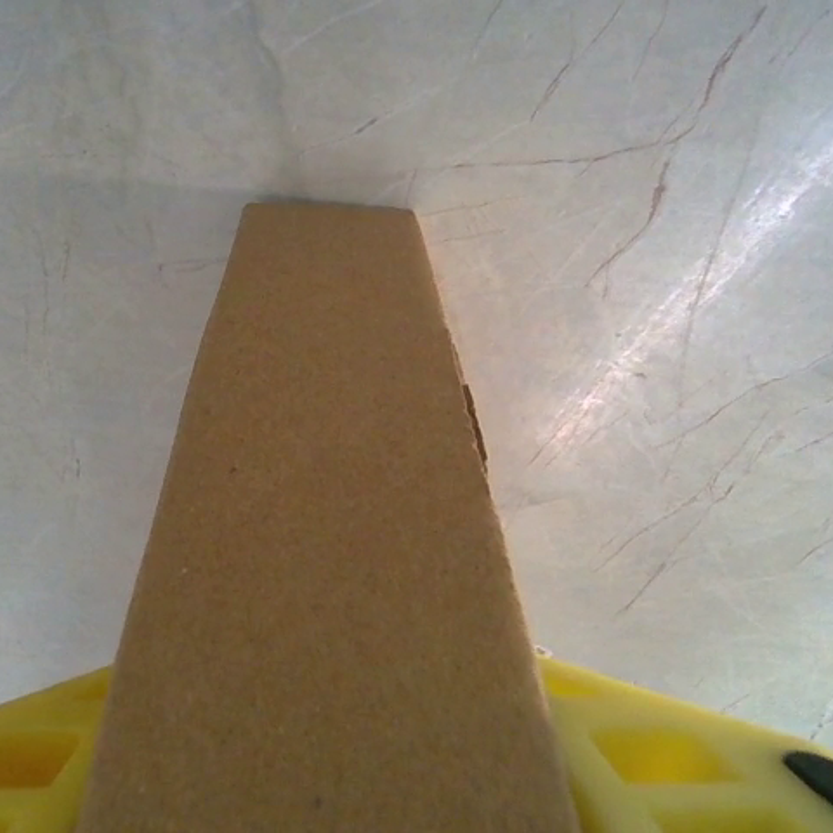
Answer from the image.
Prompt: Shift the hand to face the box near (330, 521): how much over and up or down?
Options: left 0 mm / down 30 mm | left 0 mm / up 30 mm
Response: left 0 mm / up 30 mm

